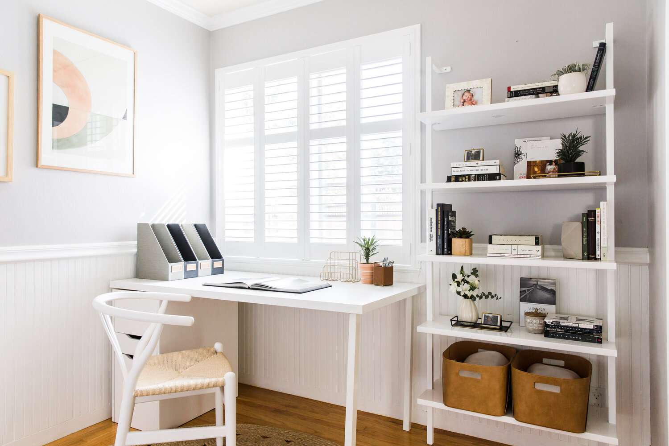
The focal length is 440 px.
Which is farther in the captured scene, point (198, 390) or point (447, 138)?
point (447, 138)

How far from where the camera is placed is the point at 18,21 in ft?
6.78

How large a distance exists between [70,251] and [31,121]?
655mm

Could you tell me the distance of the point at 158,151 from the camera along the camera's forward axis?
273 centimetres

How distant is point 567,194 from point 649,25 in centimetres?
75

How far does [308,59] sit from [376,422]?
2141 mm

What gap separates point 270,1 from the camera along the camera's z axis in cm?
282

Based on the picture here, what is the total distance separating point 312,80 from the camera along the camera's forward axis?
2.71m

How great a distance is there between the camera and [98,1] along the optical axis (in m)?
2.41

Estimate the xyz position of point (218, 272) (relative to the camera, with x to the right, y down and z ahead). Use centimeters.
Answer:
(-71, 31, 272)

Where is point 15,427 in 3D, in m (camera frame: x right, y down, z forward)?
(-1.47, 0.94, 2.04)

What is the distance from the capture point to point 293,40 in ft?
9.16

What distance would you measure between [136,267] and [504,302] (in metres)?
2.03

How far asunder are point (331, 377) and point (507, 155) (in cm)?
157

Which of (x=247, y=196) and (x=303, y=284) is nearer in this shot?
(x=303, y=284)

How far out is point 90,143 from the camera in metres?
2.34

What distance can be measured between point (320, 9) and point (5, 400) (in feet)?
8.61

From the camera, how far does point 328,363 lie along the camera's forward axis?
263 cm

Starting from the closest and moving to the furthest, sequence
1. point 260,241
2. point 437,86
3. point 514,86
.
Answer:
point 514,86, point 437,86, point 260,241

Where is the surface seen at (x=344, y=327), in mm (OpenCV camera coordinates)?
(58, 608, 2578)

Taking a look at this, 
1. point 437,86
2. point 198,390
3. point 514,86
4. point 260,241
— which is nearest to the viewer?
point 198,390

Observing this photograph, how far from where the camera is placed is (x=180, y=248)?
262 centimetres

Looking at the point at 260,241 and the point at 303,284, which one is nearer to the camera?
the point at 303,284
